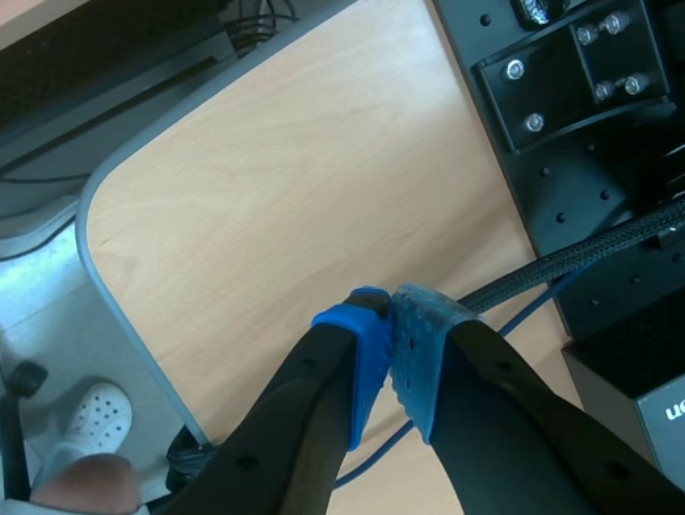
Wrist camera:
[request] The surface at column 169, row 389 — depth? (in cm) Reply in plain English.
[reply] The distance from the camera to the surface at column 169, row 389 is 31.6 centimetres.
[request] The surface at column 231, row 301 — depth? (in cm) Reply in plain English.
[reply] The distance from the camera to the surface at column 231, row 301 is 30.8 centimetres.
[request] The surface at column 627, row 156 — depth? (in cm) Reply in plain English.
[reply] The distance from the camera to the surface at column 627, row 156 is 30.8 centimetres.
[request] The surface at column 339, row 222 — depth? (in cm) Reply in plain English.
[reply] The distance from the camera to the surface at column 339, row 222 is 30.5 centimetres.
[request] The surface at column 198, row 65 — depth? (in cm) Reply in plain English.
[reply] The distance from the camera to the surface at column 198, row 65 is 50.0 centimetres.
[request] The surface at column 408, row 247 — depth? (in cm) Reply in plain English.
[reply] The distance from the camera to the surface at column 408, row 247 is 31.2 centimetres.
